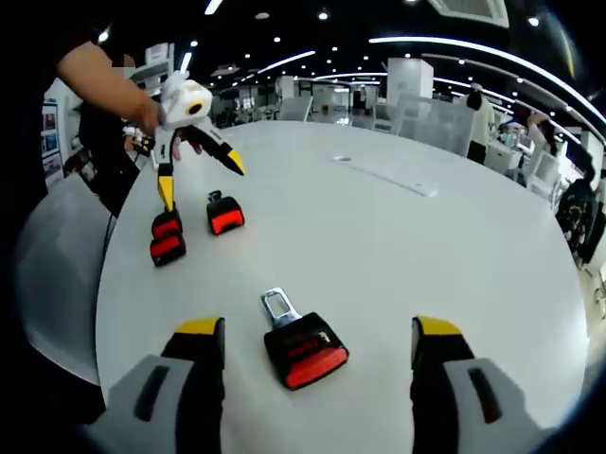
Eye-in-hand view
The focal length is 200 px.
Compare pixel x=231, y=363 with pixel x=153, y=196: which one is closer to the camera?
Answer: pixel x=231, y=363
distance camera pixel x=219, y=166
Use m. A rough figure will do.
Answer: 0.53
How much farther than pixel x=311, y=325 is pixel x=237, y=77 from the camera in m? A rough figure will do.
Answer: 4.62
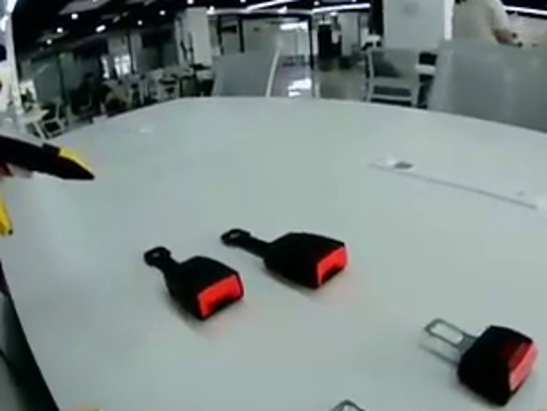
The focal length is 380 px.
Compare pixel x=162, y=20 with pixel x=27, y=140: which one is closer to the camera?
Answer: pixel x=27, y=140
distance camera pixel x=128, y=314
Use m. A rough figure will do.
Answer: 0.33
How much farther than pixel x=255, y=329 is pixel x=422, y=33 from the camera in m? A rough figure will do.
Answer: 4.08
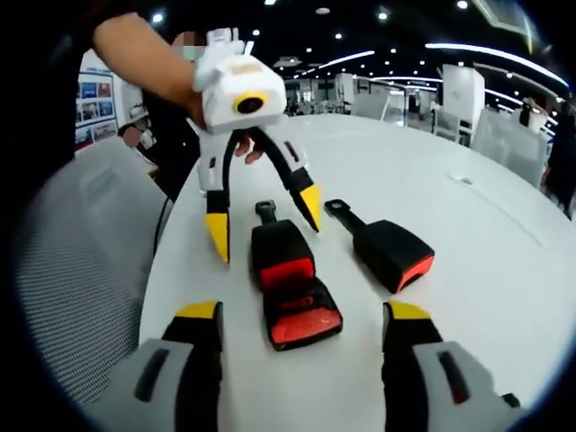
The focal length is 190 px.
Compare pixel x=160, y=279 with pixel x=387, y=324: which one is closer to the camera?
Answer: pixel x=387, y=324
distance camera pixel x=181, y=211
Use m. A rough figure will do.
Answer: 0.29
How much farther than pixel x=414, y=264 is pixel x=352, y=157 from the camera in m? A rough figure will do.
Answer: 0.30
